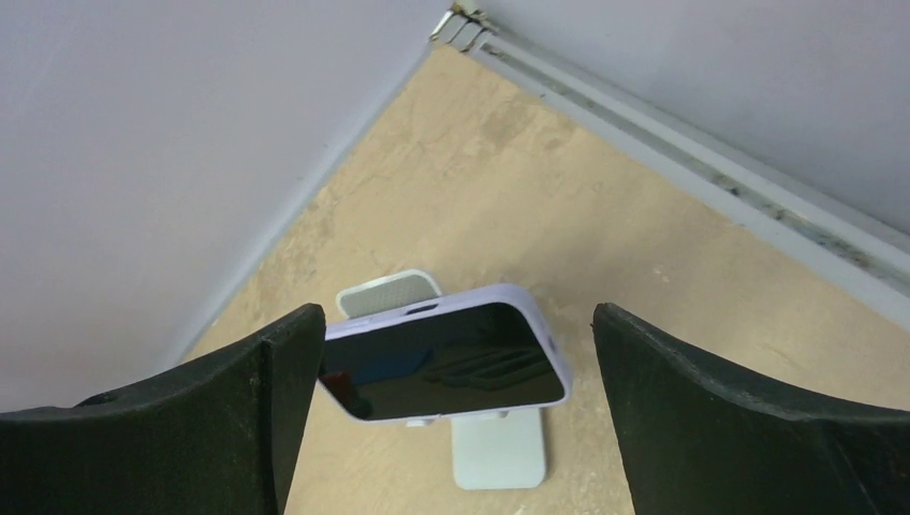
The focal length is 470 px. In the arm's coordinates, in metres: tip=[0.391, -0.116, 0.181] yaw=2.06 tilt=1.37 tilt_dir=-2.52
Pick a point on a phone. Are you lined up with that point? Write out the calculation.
Phone: pixel (446, 356)
Where the gripper would land, going straight down: (567, 364)
Offset right in the picture ≈ -0.056 m
Offset up in the picture ≈ 0.008 m
Picture right, in the arm's axes = (cos(yaw), sin(yaw)) = (cos(2.06), sin(2.06)) = (-0.470, 0.883)
Picture up, in the arm's axes = (-sin(yaw), cos(yaw)) = (-0.883, -0.470)
Move = offset right · picture right + offset up · picture up = -0.056 · (-0.470, 0.883) + 0.008 · (-0.883, -0.470) = (0.019, -0.053) m
Goal = tip + move = (0.391, -0.116) + (0.019, -0.053) = (0.410, -0.169) m
Distance to move = √(0.019² + (-0.053)²) = 0.056 m
Lined up (within 0.02 m)? 0.056 ≥ 0.02, so no
